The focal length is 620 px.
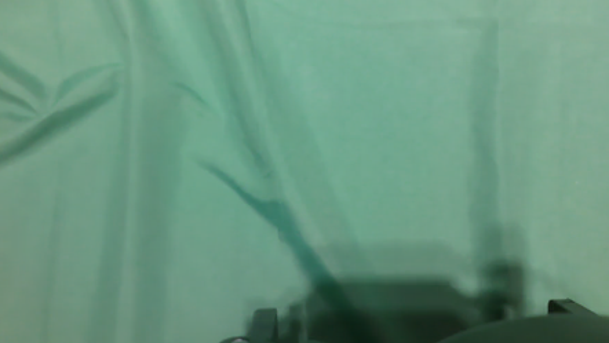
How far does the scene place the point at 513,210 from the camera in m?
0.425

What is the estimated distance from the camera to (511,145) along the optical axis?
0.424 metres

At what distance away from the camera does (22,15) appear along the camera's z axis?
1.391ft

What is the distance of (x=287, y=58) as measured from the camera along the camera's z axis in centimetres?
42.5

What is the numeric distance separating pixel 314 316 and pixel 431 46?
20.1 centimetres

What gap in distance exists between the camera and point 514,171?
42.4 centimetres

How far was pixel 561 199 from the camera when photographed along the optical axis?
0.424 metres

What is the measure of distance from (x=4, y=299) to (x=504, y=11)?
393 mm

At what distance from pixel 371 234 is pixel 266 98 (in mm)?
118

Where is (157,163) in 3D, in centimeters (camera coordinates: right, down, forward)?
(-10.0, -0.6, 42.5)

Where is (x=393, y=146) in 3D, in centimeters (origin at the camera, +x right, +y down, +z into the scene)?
(6.1, -1.7, 42.5)

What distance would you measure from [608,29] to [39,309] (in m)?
0.431

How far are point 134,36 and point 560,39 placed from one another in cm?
28.8

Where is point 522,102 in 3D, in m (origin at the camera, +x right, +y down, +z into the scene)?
(0.148, -0.047, 0.423)

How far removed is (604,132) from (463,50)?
0.360 feet

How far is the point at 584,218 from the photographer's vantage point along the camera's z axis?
1.392ft

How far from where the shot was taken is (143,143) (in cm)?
42.5

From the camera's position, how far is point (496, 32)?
0.423 meters
